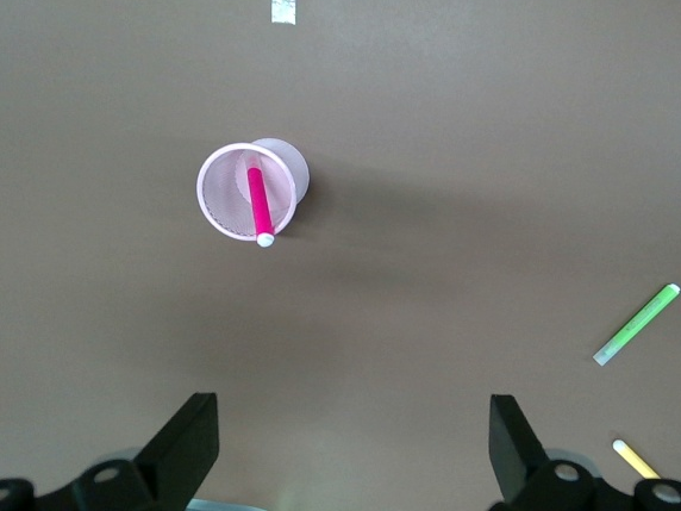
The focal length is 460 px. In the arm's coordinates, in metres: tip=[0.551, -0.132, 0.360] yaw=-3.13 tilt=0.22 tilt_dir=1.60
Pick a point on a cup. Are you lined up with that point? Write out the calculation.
Cup: at (293, 174)
Spot straight below the gripper: (373, 186)
Gap right in the image ≈ -0.075 m
Gap up in the image ≈ 0.027 m
Image right, in the arm's axes = (cos(yaw), sin(yaw)) = (cos(-3.13), sin(-3.13)) = (-1.000, -0.012)
Image up, in the arm's axes = (-sin(yaw), cos(yaw)) = (0.012, -1.000)
Move = gap right × image right + gap up × image up = -0.075 × (-1.000, -0.012) + 0.027 × (0.012, -1.000) = (0.075, -0.026) m
Goal = tip + move = (0.551, -0.132) + (0.075, -0.026) = (0.626, -0.158) m
Distance to move = √(0.075² + (-0.026)²) = 0.079 m
Lined up (within 0.02 m)? 0.079 ≥ 0.02, so no
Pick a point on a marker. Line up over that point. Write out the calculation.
Marker: at (258, 205)
Spot straight below the gripper: (373, 186)
Gap right in the image ≈ -0.106 m
Gap up in the image ≈ 0.001 m
Image right, in the arm's axes = (cos(yaw), sin(yaw)) = (cos(-3.13), sin(-3.13)) = (-1.000, -0.012)
Image up, in the arm's axes = (-sin(yaw), cos(yaw)) = (0.012, -1.000)
Move = gap right × image right + gap up × image up = -0.106 × (-1.000, -0.012) + 0.001 × (0.012, -1.000) = (0.106, 0.000) m
Goal = tip + move = (0.551, -0.132) + (0.106, 0.000) = (0.657, -0.132) m
Distance to move = √(0.106² + 0.000²) = 0.106 m
Lined up before the move (within 0.02 m)? 0.106 ≥ 0.02, so no
